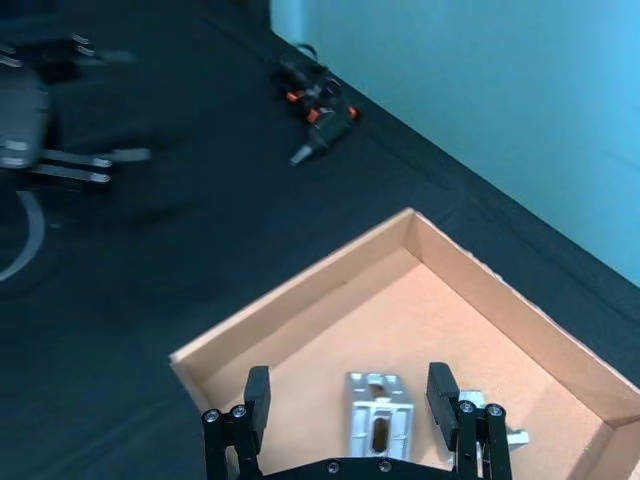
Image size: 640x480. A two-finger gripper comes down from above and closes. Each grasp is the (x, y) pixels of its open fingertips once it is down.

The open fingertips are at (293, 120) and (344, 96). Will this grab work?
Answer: Yes

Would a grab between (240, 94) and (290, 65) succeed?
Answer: No

